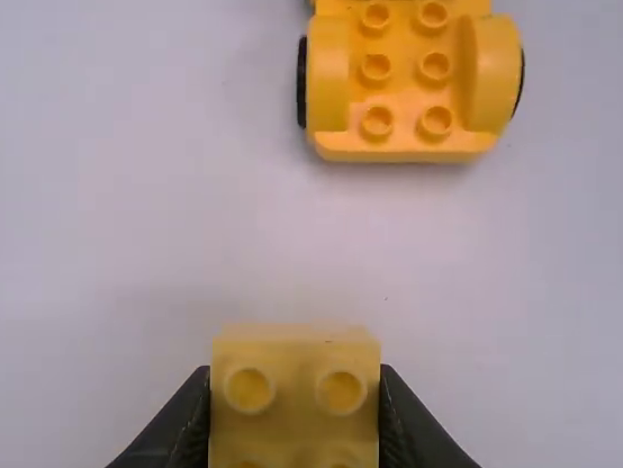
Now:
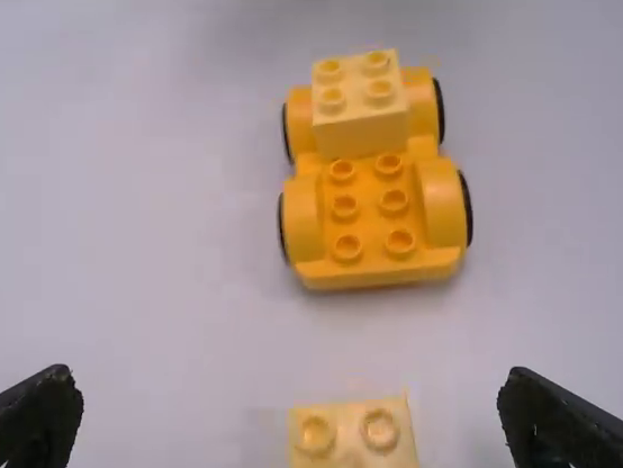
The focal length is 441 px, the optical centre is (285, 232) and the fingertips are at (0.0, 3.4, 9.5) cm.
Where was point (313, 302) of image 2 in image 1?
[321, 172]
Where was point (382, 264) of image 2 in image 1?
[412, 145]
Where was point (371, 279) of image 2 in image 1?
[395, 158]
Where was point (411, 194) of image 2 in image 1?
[455, 60]
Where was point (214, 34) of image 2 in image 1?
out of view
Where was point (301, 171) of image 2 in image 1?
[324, 9]
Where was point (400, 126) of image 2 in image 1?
out of view
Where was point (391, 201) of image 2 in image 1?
[431, 66]
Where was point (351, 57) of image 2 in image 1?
out of view
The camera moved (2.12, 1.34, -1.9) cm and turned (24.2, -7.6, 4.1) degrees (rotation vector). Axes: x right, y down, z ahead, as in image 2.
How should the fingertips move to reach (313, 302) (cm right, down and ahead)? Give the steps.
Same point in image 1: (321, 172)
Lens distortion: small
Without the rotation = (321, 172) rotated by (-24.2, 7.6, -4.1) degrees = (386, 358)
Shift in x = 386 - 313 = 73 px
Pixels from centre = 386 - 285 = 101 px
Depth = (focal length · move right - pixels from centre · move ahead) / shift = (441 · 2.12 - 101 · (-1.9)) / 73 = (934.92 - (-191.9)) / 73 = 1126.82 / 73 = 15.4 cm
Right of the camera = (x - centre x) · depth / focal length = (313 - 285) · 15.4 / 441 = 1.0 cm
Down from the camera = (y - centre y) · depth / focal length = (302 - 232) · 15.4 / 441 = 2.4 cm
From the fingertips = (right, down, depth) - fingertips = (1.0, 2.4, 15.4) - (0.0, 3.4, 9.5) = (1.0, -1.0, 5.9) cm
Between the fingers? no
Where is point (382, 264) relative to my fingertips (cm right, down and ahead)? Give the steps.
Same point in image 1: (412, 145)
Lens distortion: small
Without the rotation = (412, 145) rotated by (-24.2, 7.6, -4.1) degrees = (479, 323)
Shift in x = 479 - 382 = 97 px
Pixels from centre = 479 - 285 = 194 px
Depth = (focal length · move right - pixels from centre · move ahead) / shift = (441 · 2.12 - 194 · (-1.9)) / 97 = (934.92 - (-368.6)) / 97 = 1303.52 / 97 = 13.4 cm
Right of the camera = (x - centre x) · depth / focal length = (382 - 285) · 13.4 / 441 = 2.9 cm
Down from the camera = (y - centre y) · depth / focal length = (264 - 232) · 13.4 / 441 = 1.0 cm
From the fingertips = (right, down, depth) - fingertips = (2.9, 1.0, 13.4) - (0.0, 3.4, 9.5) = (2.9, -2.4, 3.9) cm
Between the fingers? no
